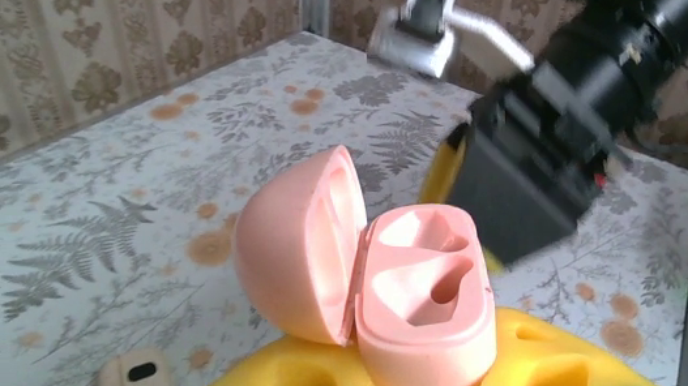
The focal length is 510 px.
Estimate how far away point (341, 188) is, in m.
0.09
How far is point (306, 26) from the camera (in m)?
0.99
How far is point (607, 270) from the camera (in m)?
0.54
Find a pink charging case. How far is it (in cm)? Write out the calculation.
Pixel: (397, 288)
Endpoints: (276, 177), (481, 380)
Size in pixels = √((481 − 276)² + (380 − 177)²) = 289 px
Real size ≈ 4.2 cm
Distance = focal length × real size / size in pixels = 510 × 4.2 / 289 = 7.4 cm
